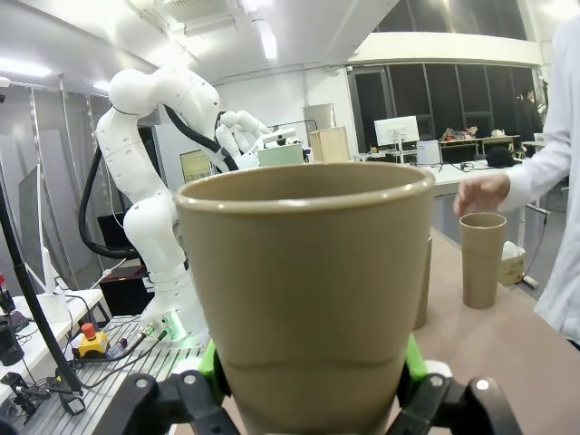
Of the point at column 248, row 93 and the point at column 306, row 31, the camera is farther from the point at column 248, row 93.
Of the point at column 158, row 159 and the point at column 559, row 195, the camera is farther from the point at column 158, row 159.
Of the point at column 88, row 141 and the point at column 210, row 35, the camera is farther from the point at column 88, row 141.
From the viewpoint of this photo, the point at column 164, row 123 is 5.51 m away.
